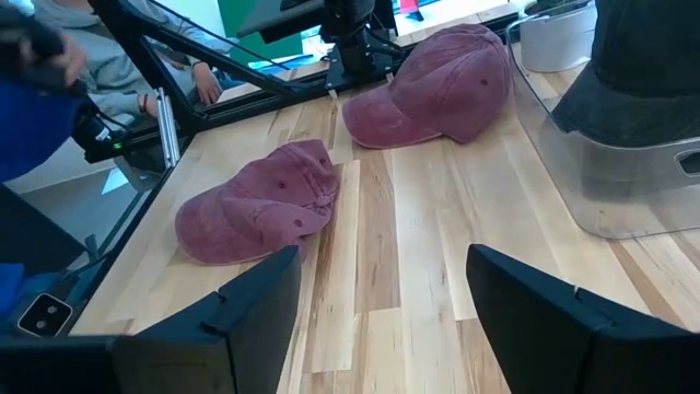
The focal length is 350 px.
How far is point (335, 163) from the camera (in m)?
0.51
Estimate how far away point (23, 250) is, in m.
1.98
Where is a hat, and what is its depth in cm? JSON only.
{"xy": [443, 97], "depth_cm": 44.4}
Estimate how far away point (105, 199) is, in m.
2.86
